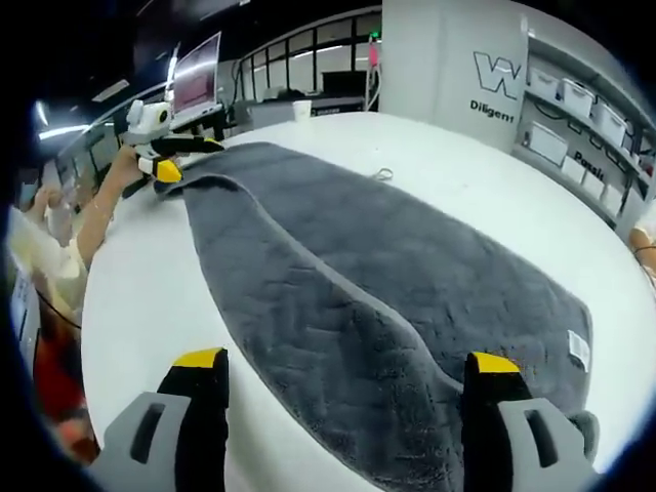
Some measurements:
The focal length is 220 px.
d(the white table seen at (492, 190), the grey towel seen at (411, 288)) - 30.2 centimetres
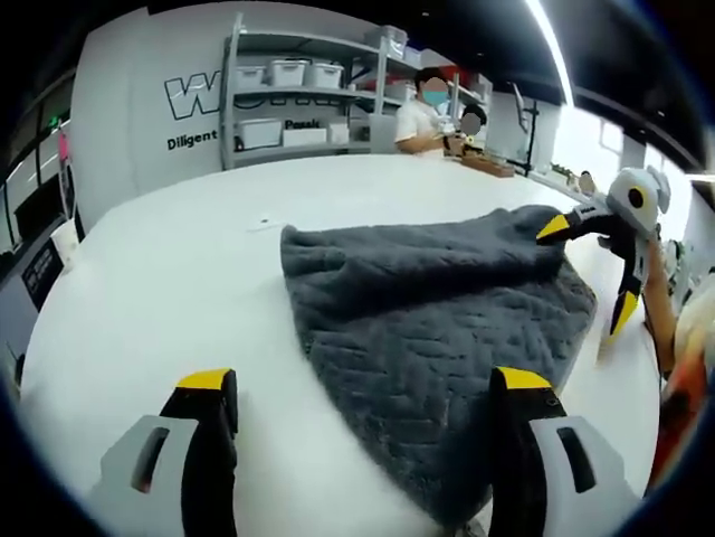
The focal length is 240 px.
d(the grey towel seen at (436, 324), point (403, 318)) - 2.4 centimetres
